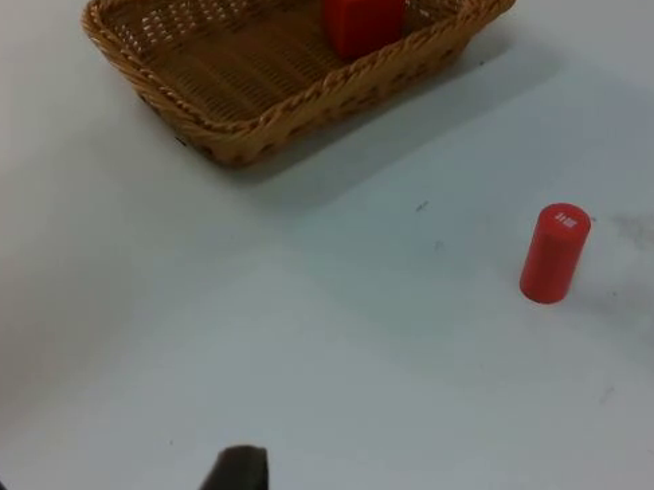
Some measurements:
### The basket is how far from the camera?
I'd estimate 54.3 centimeters.

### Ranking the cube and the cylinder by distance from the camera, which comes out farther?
The cube is the farther one.

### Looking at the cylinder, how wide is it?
Maybe 2.8 centimeters.

